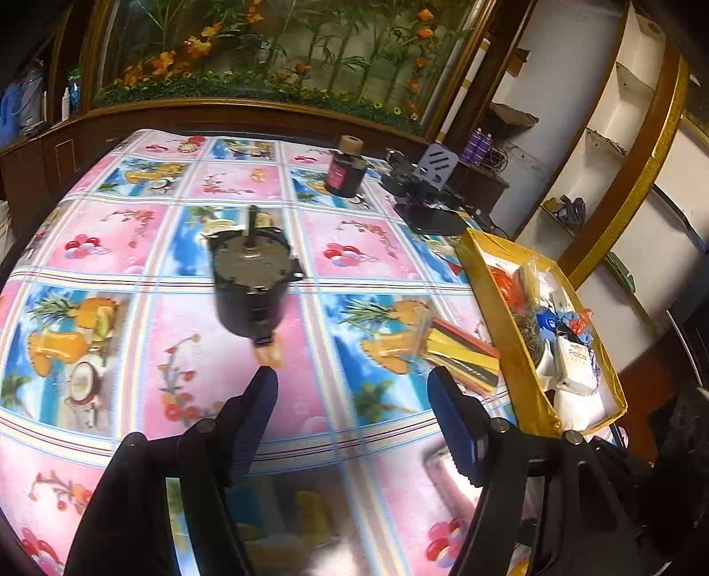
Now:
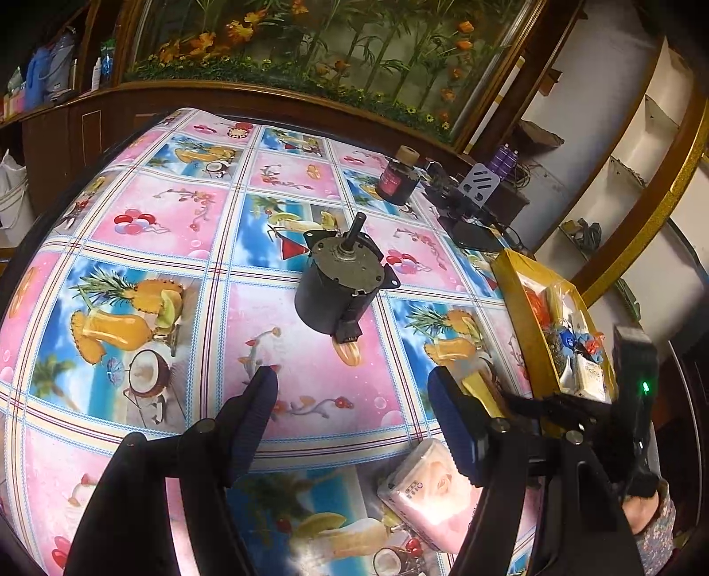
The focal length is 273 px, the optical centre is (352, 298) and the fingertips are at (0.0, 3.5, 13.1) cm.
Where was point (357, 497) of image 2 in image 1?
[272, 508]
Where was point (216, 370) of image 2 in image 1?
[138, 378]
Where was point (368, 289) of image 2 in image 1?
[269, 286]
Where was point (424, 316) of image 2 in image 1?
[363, 310]
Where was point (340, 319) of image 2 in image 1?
[249, 320]
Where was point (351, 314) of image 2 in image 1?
[258, 314]
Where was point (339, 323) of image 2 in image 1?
[251, 325]
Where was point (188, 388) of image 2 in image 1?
[113, 395]
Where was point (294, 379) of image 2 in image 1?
[208, 385]
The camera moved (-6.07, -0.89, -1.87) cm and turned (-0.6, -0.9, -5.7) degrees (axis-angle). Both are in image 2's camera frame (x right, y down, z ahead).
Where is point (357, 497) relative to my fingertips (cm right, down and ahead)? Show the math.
Match in image 1: (272, 508)
Lens distortion: too large to triangulate
Estimated depth ≈ 14.1 cm
Right of the camera ≈ 0.3 cm
Down from the camera ≈ 12.8 cm
From the fingertips = (right, down, depth) - fingertips = (0.3, 12.8, 14.1) - (0.0, 3.5, 13.1) = (0.3, 9.3, 1.0) cm
Would closing now pinch that exact spot? no
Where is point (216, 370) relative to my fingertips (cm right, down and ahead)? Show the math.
Match in image 1: (138, 378)
Lens distortion: too large to triangulate
Estimated depth ≈ 16.2 cm
Right of the camera ≈ -9.1 cm
Down from the camera ≈ 4.8 cm
From the fingertips = (right, down, depth) - fingertips = (-9.1, 4.8, 16.2) - (0.0, 3.5, 13.1) = (-9.1, 1.3, 3.1) cm
Would closing now pinch that exact spot? no
